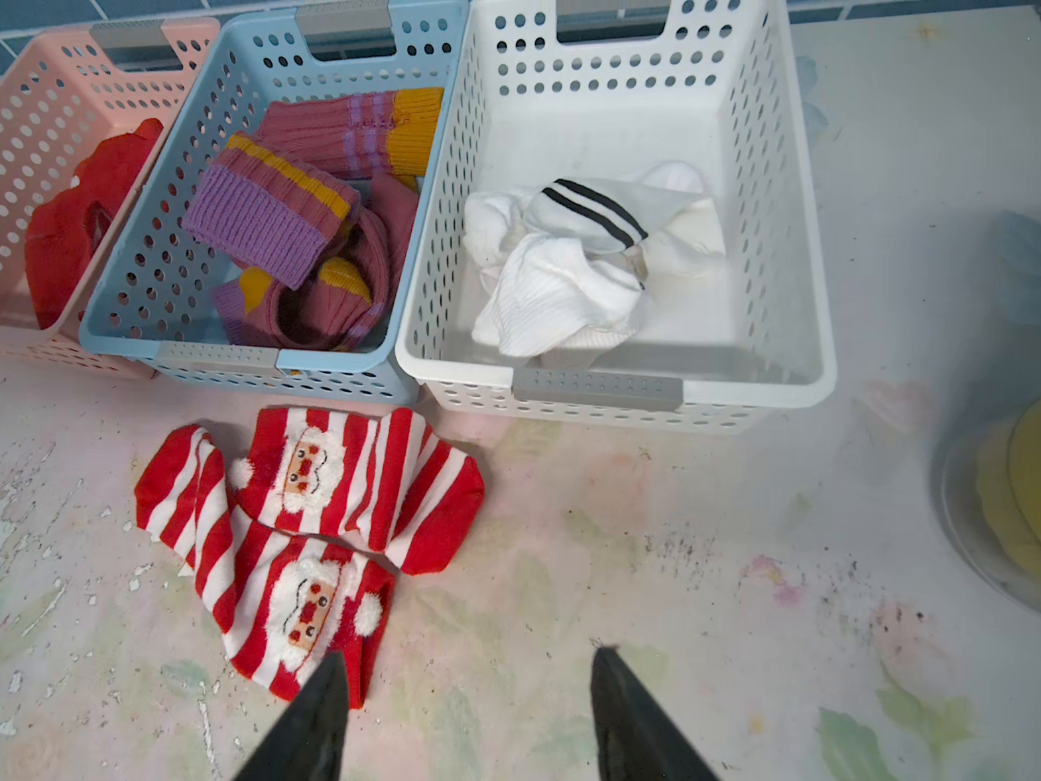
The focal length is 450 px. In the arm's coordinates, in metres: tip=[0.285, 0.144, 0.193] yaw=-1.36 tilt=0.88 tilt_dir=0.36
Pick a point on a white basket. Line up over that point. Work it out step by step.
White basket: at (591, 109)
Where the gripper would land: (513, 638)
Offset right in the image ≈ 0.084 m
Offset up in the image ≈ 0.388 m
Image right, in the arm's axes = (cos(yaw), sin(yaw)) = (cos(-1.36), sin(-1.36)) = (0.209, -0.978)
Image up, in the arm's axes = (-sin(yaw), cos(yaw)) = (0.978, 0.209)
Move = offset right × image right + offset up × image up = 0.084 × (0.209, -0.978) + 0.388 × (0.978, 0.209) = (0.397, -0.001) m
Goal = tip + move = (0.285, 0.144) + (0.397, -0.001) = (0.682, 0.143) m
Distance to move = √(0.397² + (-0.001)²) = 0.397 m
Lined up before the move (within 0.02 m)? 0.397 ≥ 0.02, so no
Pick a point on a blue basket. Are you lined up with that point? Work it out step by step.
Blue basket: at (153, 319)
Where the gripper would land: (513, 638)
Offset right in the image ≈ -0.252 m
Offset up in the image ≈ 0.196 m
Image right, in the arm's axes = (cos(yaw), sin(yaw)) = (cos(-1.36), sin(-1.36)) = (0.209, -0.978)
Image up, in the arm's axes = (-sin(yaw), cos(yaw)) = (0.978, 0.209)
Move = offset right × image right + offset up × image up = -0.252 × (0.209, -0.978) + 0.196 × (0.978, 0.209) = (0.139, 0.287) m
Goal = tip + move = (0.285, 0.144) + (0.139, 0.287) = (0.424, 0.431) m
Distance to move = √(0.139² + 0.287²) = 0.319 m
Lined up (within 0.02 m)? 0.319 ≥ 0.02, so no
